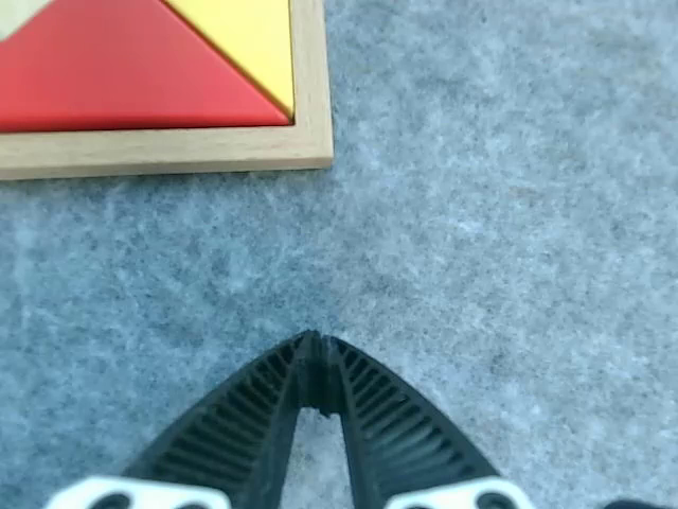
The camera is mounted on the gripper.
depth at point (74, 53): 0.124 m
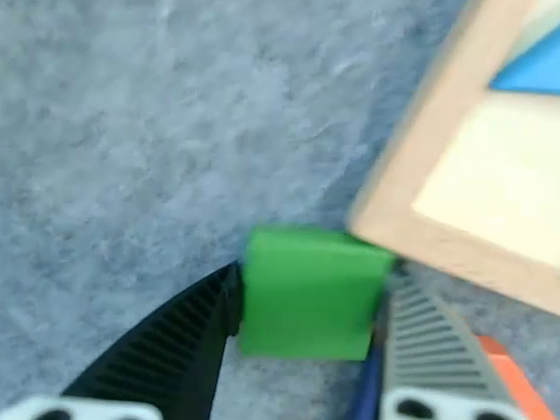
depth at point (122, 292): 0.119 m
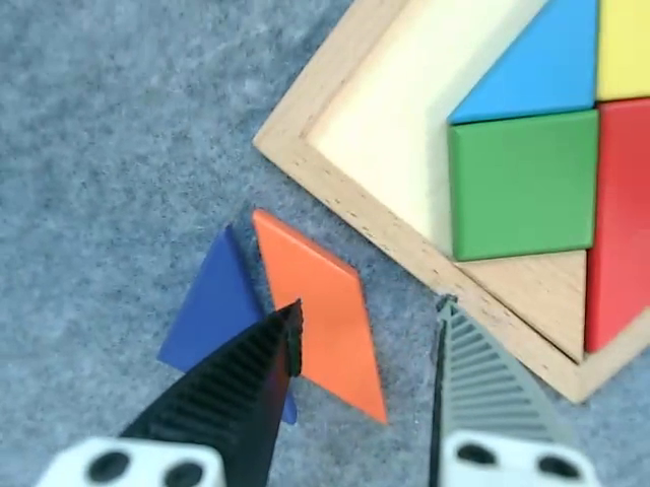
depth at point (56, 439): 0.157 m
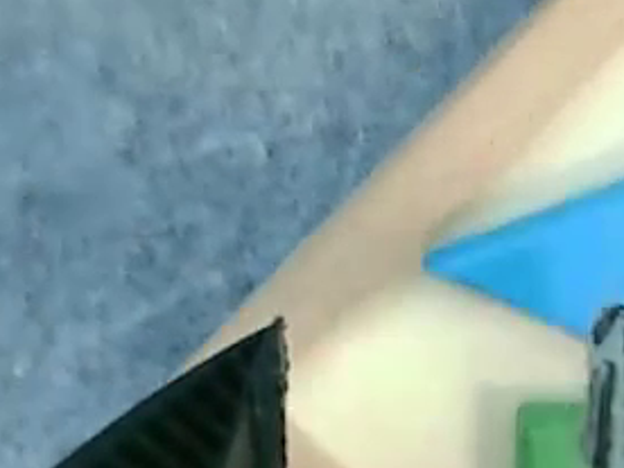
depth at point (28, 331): 0.152 m
